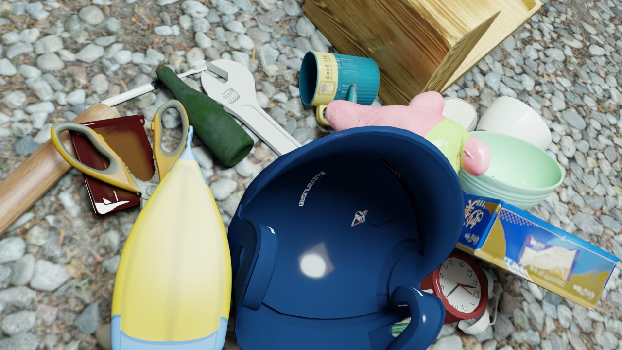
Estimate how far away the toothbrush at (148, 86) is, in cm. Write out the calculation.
Edges: (104, 104), (206, 63)
True size parallel to the image plane ≈ 15.7 cm
Size in pixels = √((206 - 104)² + (104 - 63)²) = 110 px
Focal length ≈ 450 px
Depth = focal length · true size / size in pixels = 450 · 15.7 / 110 = 64.2 cm
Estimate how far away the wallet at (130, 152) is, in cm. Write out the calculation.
Edges: (104, 119), (125, 209)
True size parallel to the image plane ≈ 11.4 cm
Size in pixels = √((125 - 104)² + (209 - 119)²) = 92 px
Depth = focal length · true size / size in pixels = 450 · 11.4 / 92 = 55.8 cm
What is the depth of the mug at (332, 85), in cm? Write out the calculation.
Edges: (298, 85), (379, 85)
True size parallel to the image plane ≈ 12.8 cm
Size in pixels = 379 - 298 = 81 px
Depth = focal length · true size / size in pixels = 450 · 12.8 / 81 = 71.1 cm
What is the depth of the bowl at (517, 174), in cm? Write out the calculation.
Edges: (461, 169), (550, 194)
True size parallel to the image plane ≈ 13.5 cm
Size in pixels = √((550 - 461)² + (194 - 169)²) = 92 px
Depth = focal length · true size / size in pixels = 450 · 13.5 / 92 = 66.0 cm
